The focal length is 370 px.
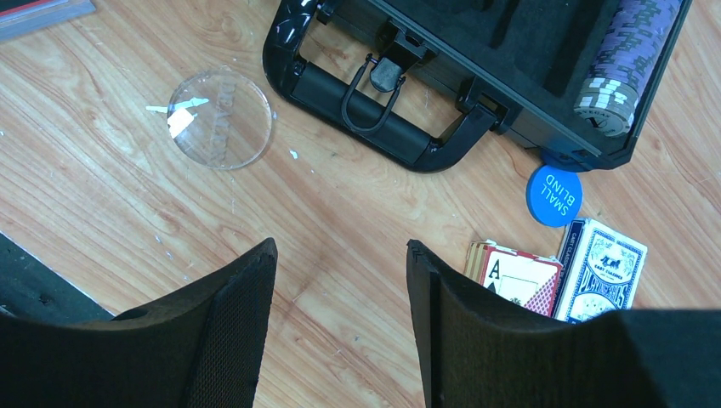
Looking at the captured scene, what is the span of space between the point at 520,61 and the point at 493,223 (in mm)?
113

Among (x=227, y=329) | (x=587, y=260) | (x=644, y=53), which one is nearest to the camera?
(x=227, y=329)

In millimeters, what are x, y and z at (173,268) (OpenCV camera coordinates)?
(-106, 38, 211)

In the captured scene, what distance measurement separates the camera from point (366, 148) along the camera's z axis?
9.58 inches

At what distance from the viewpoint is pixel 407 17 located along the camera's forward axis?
19.4 cm

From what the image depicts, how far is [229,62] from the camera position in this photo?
21.9 centimetres

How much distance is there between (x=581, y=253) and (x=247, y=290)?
0.26 m

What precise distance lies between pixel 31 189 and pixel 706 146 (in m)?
0.52

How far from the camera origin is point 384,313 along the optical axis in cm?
24.8

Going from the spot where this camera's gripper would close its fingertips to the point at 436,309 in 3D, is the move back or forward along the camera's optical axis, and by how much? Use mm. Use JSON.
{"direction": "back", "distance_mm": 56}

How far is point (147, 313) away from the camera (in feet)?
0.25

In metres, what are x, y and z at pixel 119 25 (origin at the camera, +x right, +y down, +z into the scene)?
(-0.133, -0.098, 0.202)

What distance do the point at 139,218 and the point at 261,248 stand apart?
0.12m

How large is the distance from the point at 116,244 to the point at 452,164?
20.5cm

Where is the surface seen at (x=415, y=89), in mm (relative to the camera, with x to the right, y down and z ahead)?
(40, -78, 252)

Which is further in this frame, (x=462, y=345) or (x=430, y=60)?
(x=430, y=60)

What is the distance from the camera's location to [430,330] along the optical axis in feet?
0.33

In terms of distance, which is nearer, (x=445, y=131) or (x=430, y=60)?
(x=430, y=60)

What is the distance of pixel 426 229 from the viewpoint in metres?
0.26

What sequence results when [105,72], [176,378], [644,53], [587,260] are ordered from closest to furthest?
1. [176,378]
2. [105,72]
3. [644,53]
4. [587,260]

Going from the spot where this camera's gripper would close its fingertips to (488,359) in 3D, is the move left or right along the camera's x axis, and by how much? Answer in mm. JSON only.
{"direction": "right", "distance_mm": 27}

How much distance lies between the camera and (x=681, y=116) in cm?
32.6

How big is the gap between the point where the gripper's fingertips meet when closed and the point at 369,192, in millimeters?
99

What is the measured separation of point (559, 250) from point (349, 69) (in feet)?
0.70

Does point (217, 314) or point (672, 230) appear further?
point (672, 230)

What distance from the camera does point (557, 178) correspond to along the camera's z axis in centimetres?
28.1

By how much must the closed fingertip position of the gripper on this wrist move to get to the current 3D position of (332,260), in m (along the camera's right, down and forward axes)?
(-0.010, 0.018, 0.088)
